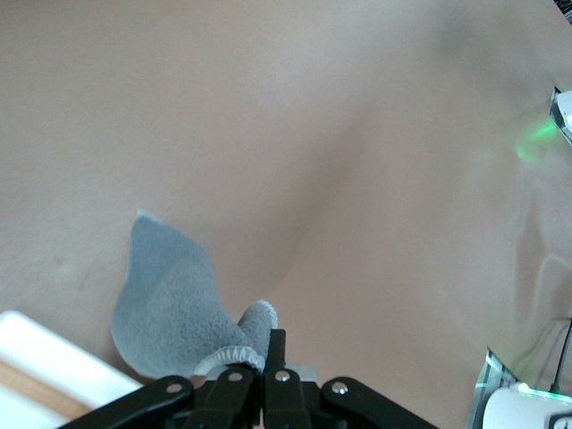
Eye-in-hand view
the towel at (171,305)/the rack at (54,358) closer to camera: the towel
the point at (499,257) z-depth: 68.6 cm
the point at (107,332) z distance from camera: 33.4 cm
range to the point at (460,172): 70.8 cm
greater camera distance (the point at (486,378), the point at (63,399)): the point at (486,378)
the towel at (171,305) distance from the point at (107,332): 12.7 cm
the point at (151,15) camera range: 46.1 cm
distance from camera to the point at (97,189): 36.7 cm
